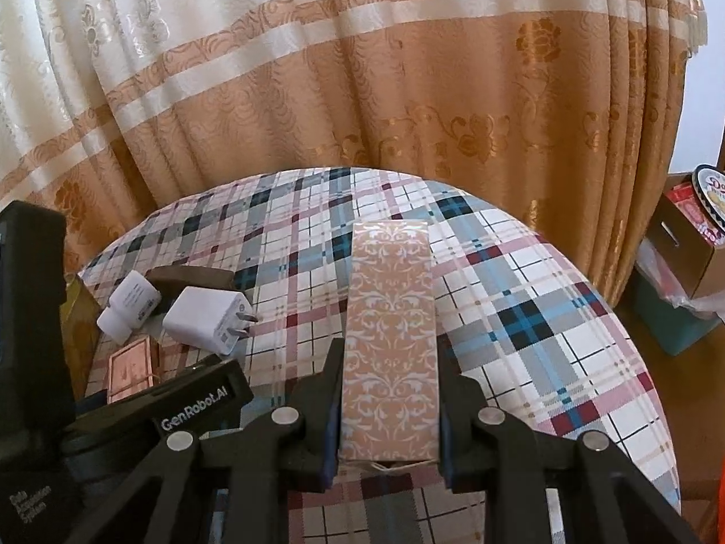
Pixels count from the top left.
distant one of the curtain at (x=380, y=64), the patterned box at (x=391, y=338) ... The curtain
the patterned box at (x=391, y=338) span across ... 1 inch
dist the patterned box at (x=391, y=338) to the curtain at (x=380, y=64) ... 14 inches
